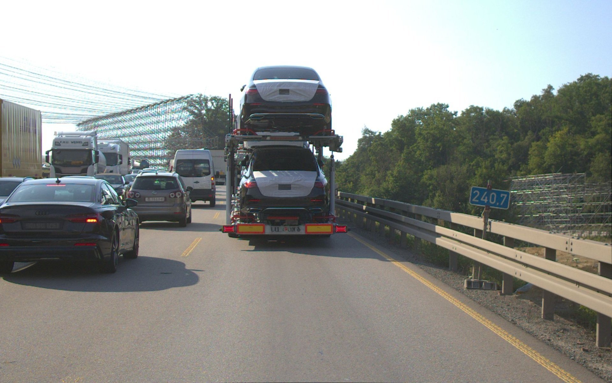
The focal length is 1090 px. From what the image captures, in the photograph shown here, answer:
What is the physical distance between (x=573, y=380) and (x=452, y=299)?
511 cm

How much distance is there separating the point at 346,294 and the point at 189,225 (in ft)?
57.6

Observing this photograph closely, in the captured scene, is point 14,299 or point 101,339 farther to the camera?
point 14,299

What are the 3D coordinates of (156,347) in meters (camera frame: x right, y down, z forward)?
(-1.31, 1.41, 9.68)

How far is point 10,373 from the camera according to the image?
8.34m

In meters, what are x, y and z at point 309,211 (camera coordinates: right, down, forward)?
(0.12, 0.47, 21.70)

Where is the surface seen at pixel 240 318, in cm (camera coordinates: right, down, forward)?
(-68, 137, 1160)

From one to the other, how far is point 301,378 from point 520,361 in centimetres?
192

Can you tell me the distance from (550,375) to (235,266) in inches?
390

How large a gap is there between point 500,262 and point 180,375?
6296 millimetres

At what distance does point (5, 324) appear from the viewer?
1112cm

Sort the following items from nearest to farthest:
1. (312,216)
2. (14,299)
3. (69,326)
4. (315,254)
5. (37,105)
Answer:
1. (69,326)
2. (14,299)
3. (315,254)
4. (312,216)
5. (37,105)

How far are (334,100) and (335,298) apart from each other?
337 inches

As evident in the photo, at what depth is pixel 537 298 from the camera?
14.0 m

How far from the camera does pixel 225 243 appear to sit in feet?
78.0

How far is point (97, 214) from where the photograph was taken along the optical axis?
596 inches

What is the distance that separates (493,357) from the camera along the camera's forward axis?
9250 millimetres

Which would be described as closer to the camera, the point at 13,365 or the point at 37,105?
the point at 13,365

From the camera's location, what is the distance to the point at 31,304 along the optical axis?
12.7 metres

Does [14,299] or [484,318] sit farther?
[14,299]

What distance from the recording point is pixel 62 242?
1515 cm

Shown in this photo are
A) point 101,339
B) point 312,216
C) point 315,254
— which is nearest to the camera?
point 101,339

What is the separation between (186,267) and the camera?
17.6 meters
